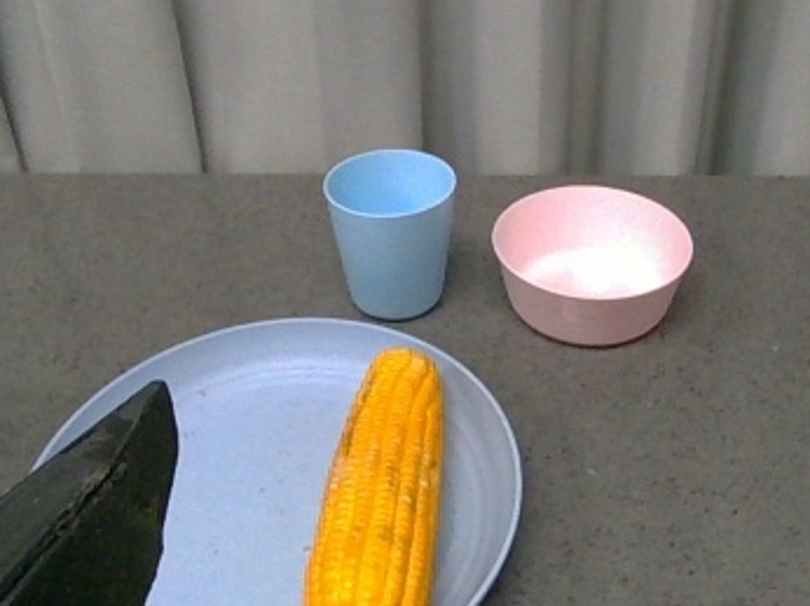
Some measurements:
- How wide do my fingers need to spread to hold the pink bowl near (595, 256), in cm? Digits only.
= 11.4
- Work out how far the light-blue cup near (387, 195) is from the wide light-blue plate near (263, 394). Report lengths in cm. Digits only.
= 14.7
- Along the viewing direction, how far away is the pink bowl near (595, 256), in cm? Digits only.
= 60.8
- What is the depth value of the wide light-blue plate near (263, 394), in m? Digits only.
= 0.500
